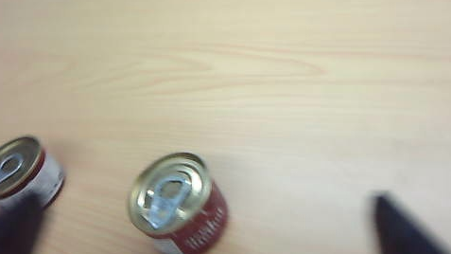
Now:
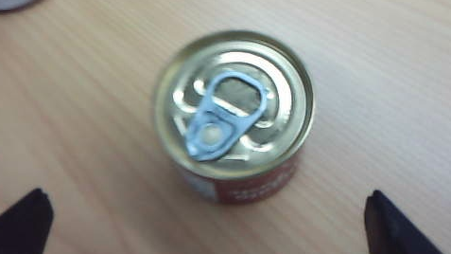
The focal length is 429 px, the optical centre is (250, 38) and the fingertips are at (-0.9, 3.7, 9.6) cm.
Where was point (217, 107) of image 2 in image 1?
[163, 200]
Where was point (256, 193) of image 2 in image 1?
[200, 239]
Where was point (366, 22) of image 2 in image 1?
[247, 124]
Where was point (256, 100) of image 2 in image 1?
[180, 187]
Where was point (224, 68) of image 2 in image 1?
[162, 179]
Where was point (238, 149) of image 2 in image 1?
[177, 214]
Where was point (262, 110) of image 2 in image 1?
[185, 190]
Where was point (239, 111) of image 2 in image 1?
[174, 196]
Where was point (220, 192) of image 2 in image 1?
[180, 246]
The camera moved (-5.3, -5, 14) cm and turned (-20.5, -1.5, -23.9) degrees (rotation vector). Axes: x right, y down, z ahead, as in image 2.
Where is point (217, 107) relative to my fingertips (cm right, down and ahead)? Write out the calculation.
In image 1: (163, 200)
Lens distortion: small
With the camera's turn undone = (163, 200) rotated by (20.5, 1.5, 23.9) degrees = (154, 0)
Disparity in y = 0 - 107 = -107 px
Pixels from centre = 0 - 38 = -38 px
Depth = (focal length · move down - pixels from centre · move ahead) / disparity = (429 · (-5) - (-38) · 14) / (-107) = (-2145 - (-532)) / (-107) = -1613 / (-107) = 15.1 cm
Right of the camera = (x - centre x) · depth / focal length = (217 - 250) · 15.1 / 429 = -1.2 cm
Down from the camera = (y - centre y) · depth / focal length = (107 - 38) · 15.1 / 429 = 2.4 cm
From the fingertips = (right, down, depth) - fingertips = (-1.2, 2.4, 15.1) - (-0.9, 3.7, 9.6) = (-0.3, -1.3, 5.5) cm
Between the fingers? no
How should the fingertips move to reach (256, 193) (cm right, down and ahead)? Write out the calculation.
In image 1: (200, 239)
Lens distortion: small
With the camera's turn undone = (200, 239) rotated by (20.5, 1.5, 23.9) degrees = (174, 45)
Disparity in y = 45 - 193 = -148 px
Pixels from centre = 45 - 38 = 7 px
Depth = (focal length · move down - pixels from centre · move ahead) / disparity = (429 · (-5) - 7 · 14) / (-148) = (-2145 - 98) / (-148) = -2243 / (-148) = 15.2 cm
Right of the camera = (x - centre x) · depth / focal length = (256 - 250) · 15.2 / 429 = 0.2 cm
Down from the camera = (y - centre y) · depth / focal length = (193 - 38) · 15.2 / 429 = 5.5 cm
From the fingertips = (right, down, depth) - fingertips = (0.2, 5.5, 15.2) - (-0.9, 3.7, 9.6) = (1.1, 1.8, 5.6) cm
Between the fingers? no
